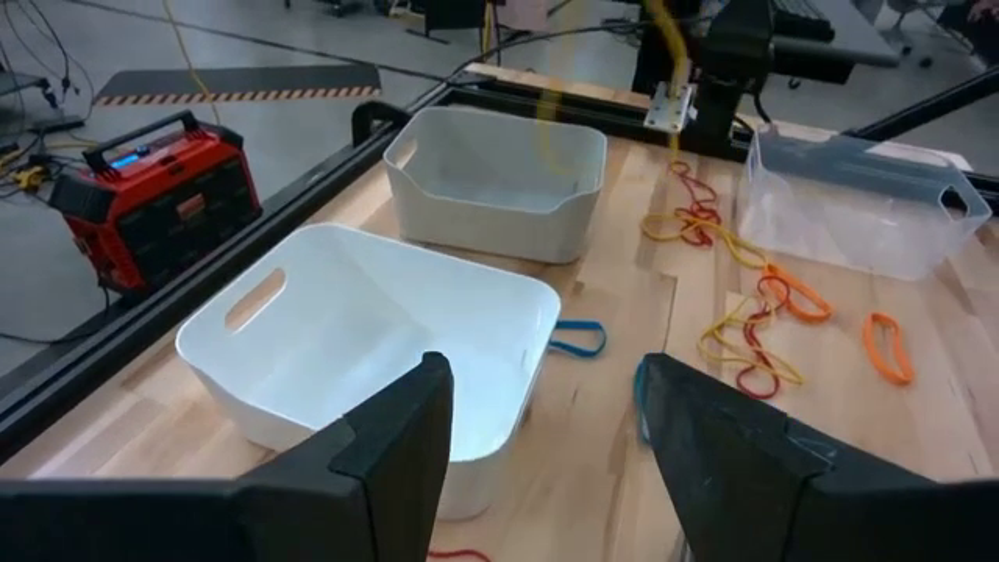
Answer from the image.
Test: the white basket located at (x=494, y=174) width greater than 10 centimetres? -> yes
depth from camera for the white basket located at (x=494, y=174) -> around 56.1 centimetres
